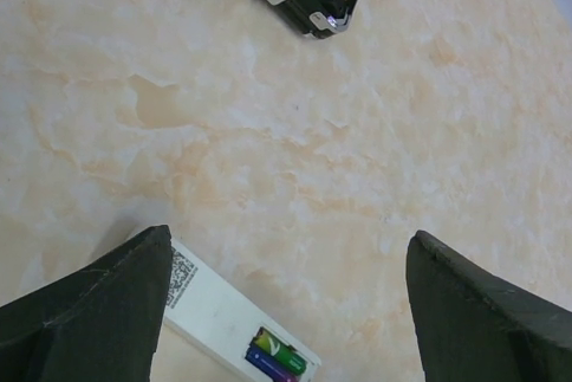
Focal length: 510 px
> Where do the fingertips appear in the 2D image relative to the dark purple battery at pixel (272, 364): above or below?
Above.
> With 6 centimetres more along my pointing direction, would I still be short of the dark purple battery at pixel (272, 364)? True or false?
False.
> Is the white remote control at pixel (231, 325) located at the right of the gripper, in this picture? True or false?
False.
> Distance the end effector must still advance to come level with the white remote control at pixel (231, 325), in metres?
0.039 metres.
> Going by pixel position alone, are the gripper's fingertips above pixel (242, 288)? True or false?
True.
